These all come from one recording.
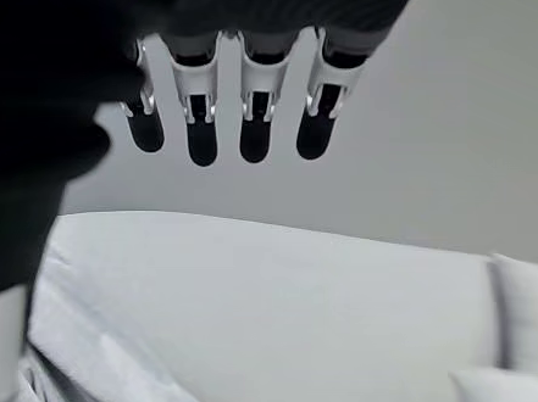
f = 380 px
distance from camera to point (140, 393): 42 cm
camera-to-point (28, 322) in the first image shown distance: 6 cm
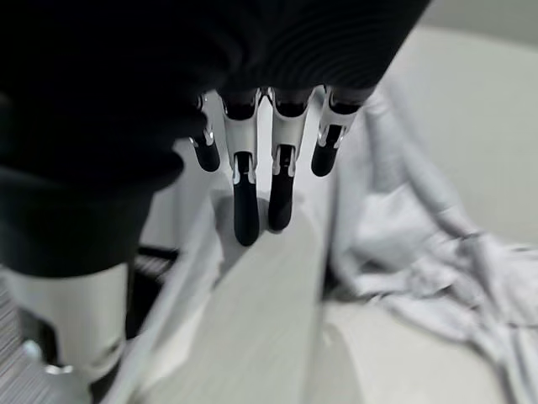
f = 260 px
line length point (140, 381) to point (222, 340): 6 cm
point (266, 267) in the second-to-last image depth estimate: 64 cm
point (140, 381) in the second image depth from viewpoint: 17 cm
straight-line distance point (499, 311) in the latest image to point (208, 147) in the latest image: 35 cm
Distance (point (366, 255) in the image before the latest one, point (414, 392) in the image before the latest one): 23 cm
